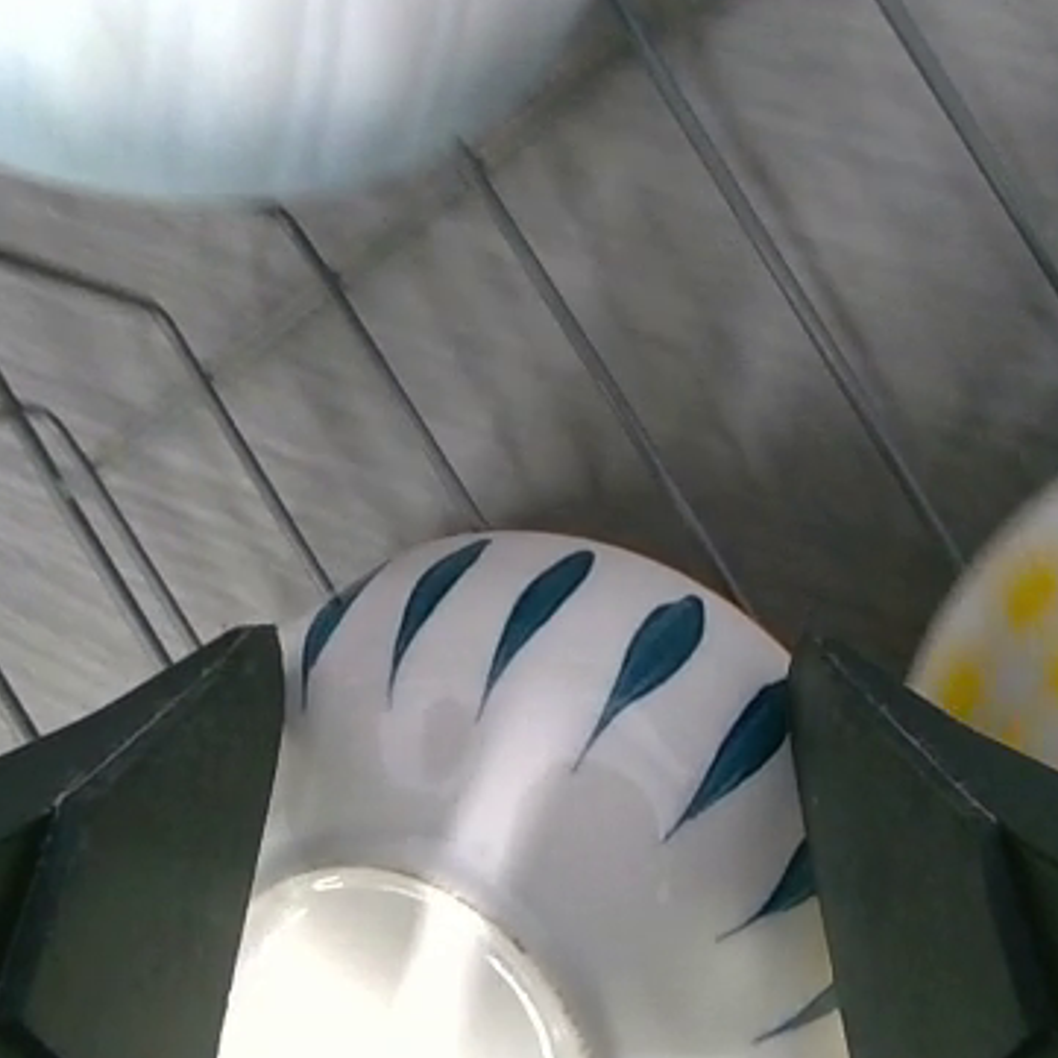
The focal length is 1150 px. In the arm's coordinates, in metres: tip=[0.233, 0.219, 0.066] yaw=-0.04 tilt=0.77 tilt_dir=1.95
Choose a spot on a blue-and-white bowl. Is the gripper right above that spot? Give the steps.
Blue-and-white bowl: at (534, 977)
Where the gripper would land: (534, 658)
Gap right in the image ≈ 0.012 m
Gap up in the image ≈ -0.027 m
Image right, in the arm's axes = (cos(yaw), sin(yaw)) = (cos(-0.04), sin(-0.04)) = (0.999, -0.040)
Image up, in the arm's axes = (-sin(yaw), cos(yaw)) = (0.040, 0.999)
Move = gap right * image right + gap up * image up = 0.012 * (0.999, -0.040) + (-0.027) * (0.040, 0.999) = (0.011, -0.027) m
New position = tip + move = (0.233, 0.219) + (0.011, -0.027) = (0.244, 0.192) m
Distance to move = sqrt(0.011^2 + (-0.027)^2) = 0.029 m
Lined up (within 0.02 m)? 0.029 >= 0.02, so no
